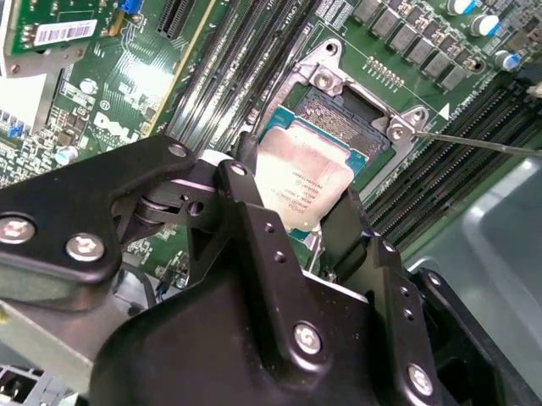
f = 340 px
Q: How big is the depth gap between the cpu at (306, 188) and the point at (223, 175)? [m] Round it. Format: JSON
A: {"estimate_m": 0.04}
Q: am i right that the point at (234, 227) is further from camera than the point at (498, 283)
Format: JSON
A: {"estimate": false}
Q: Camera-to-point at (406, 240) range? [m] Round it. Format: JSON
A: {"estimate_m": 0.21}
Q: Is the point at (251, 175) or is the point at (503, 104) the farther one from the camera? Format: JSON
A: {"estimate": "point at (503, 104)"}
